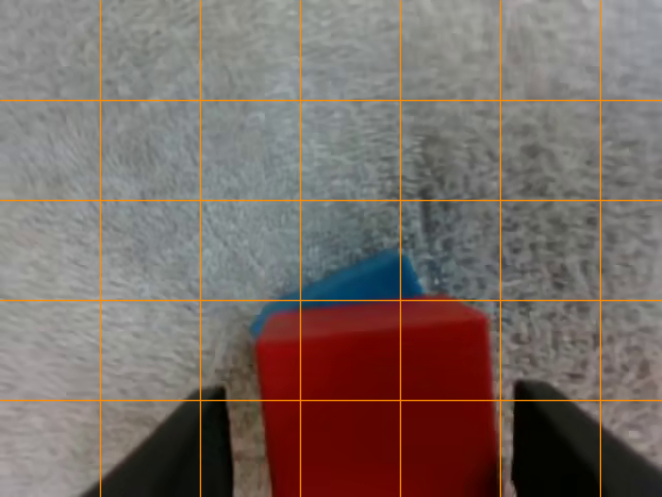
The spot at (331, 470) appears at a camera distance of 10.6 cm.
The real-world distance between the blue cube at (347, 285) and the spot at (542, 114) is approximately 7.6 cm.
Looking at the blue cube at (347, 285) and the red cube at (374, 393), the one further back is the blue cube.
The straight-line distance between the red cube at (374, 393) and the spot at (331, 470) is 1.5 cm.
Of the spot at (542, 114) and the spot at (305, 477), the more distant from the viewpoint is the spot at (542, 114).
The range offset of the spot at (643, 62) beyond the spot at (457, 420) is 6.2 cm.
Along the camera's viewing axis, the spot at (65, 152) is 16.8 cm out.
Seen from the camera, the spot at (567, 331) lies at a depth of 17.6 cm.
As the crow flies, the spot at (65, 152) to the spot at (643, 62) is 15.5 cm.
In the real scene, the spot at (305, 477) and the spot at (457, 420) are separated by 2.7 cm, point to point.
